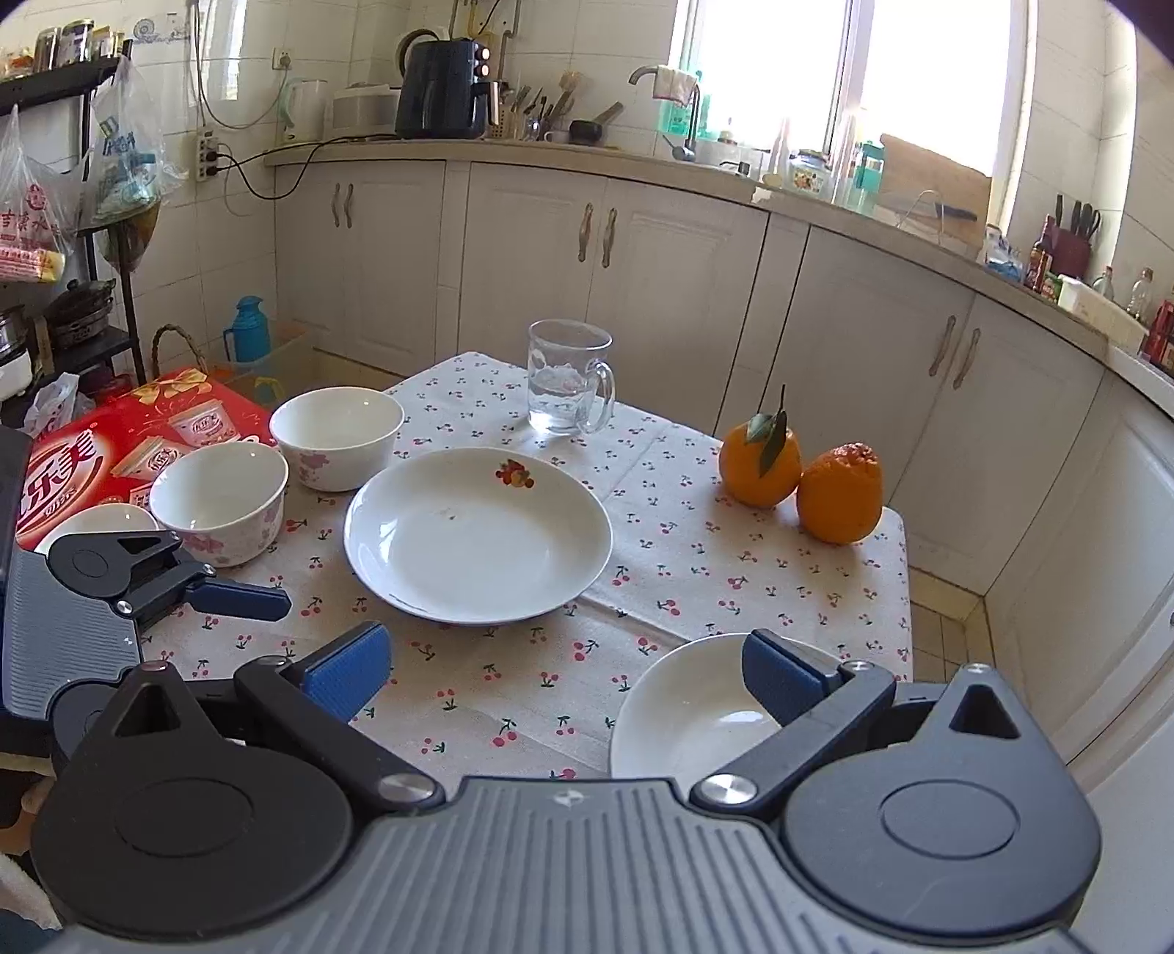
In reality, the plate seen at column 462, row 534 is 7 inches wide.
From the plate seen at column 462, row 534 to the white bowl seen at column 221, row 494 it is 8 inches.
